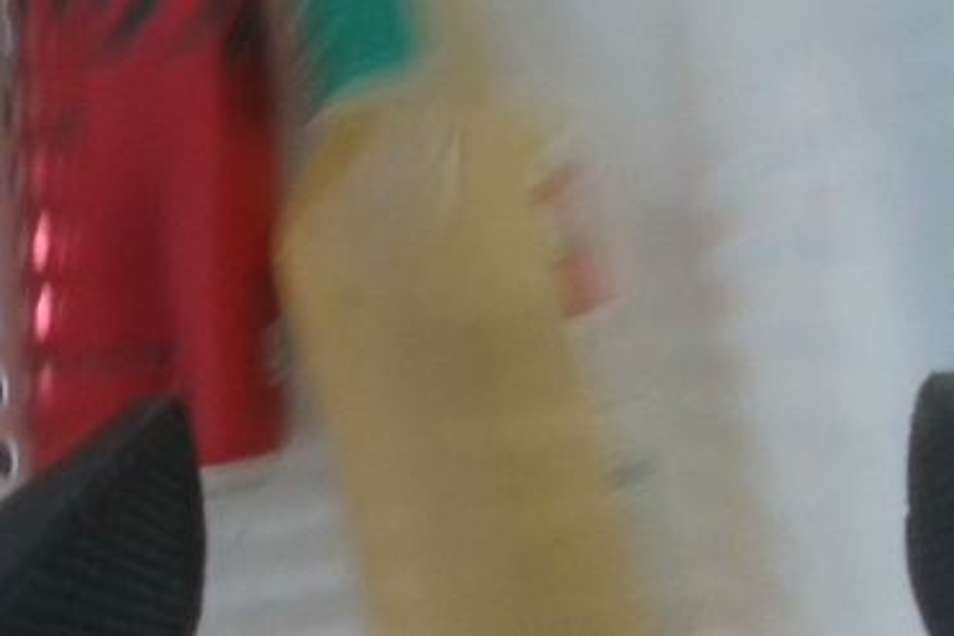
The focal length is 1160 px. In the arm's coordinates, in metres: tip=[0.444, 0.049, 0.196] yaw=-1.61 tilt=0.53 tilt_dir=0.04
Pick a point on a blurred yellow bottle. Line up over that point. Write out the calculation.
Blurred yellow bottle: at (450, 355)
Where the gripper would land: (573, 405)
Offset right in the picture ≈ -0.023 m
Offset up in the picture ≈ 0.010 m
Picture right, in the arm's axes = (cos(yaw), sin(yaw)) = (cos(-1.61), sin(-1.61)) = (-0.039, -0.999)
Picture up, in the arm's axes = (-sin(yaw), cos(yaw)) = (0.999, -0.039)
Move = offset right × picture right + offset up × picture up = -0.023 × (-0.039, -0.999) + 0.010 × (0.999, -0.039) = (0.011, 0.023) m
Target = tip + move = (0.444, 0.049) + (0.011, 0.023) = (0.455, 0.072) m
Distance to move = √(0.011² + 0.023²) = 0.025 m
Already lined up (within 0.02 m)? 0.025 ≥ 0.02, so no
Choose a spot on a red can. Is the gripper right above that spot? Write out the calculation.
Red can: at (142, 150)
Where the gripper would land: (573, 405)
Offset right in the picture ≈ -0.090 m
Offset up in the picture ≈ 0.058 m
Picture right, in the arm's axes = (cos(yaw), sin(yaw)) = (cos(-1.61), sin(-1.61)) = (-0.039, -0.999)
Picture up, in the arm's axes = (-sin(yaw), cos(yaw)) = (0.999, -0.039)
Move = offset right × picture right + offset up × picture up = -0.090 × (-0.039, -0.999) + 0.058 × (0.999, -0.039) = (0.061, 0.088) m
Target = tip + move = (0.444, 0.049) + (0.061, 0.088) = (0.505, 0.137) m
Distance to move = √(0.061² + 0.088²) = 0.107 m
Lined up (within 0.02 m)? 0.107 ≥ 0.02, so no
